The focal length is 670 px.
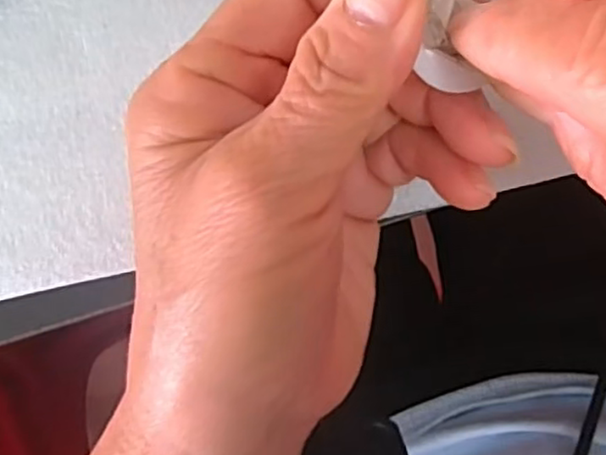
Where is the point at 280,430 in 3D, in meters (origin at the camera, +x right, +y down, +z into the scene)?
(-0.004, 0.043, 0.160)

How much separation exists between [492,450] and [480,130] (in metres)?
0.190

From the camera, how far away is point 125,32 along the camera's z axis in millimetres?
214

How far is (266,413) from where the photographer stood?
15.1 cm

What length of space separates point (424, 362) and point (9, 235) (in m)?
0.205

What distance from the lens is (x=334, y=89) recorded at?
5.28 inches

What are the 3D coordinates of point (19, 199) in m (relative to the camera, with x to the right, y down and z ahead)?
(-0.088, -0.011, 0.218)

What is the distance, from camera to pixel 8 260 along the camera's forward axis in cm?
21.9

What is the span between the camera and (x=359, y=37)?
13.3 cm

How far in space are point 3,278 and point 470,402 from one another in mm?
214

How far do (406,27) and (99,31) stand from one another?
0.121 m

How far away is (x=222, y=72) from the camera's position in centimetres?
15.0

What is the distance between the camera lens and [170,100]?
150 millimetres

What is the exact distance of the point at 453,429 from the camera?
315 mm

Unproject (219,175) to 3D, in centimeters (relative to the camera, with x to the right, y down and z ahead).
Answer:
(-1.6, -1.1, 13.7)

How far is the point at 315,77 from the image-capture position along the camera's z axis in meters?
0.134
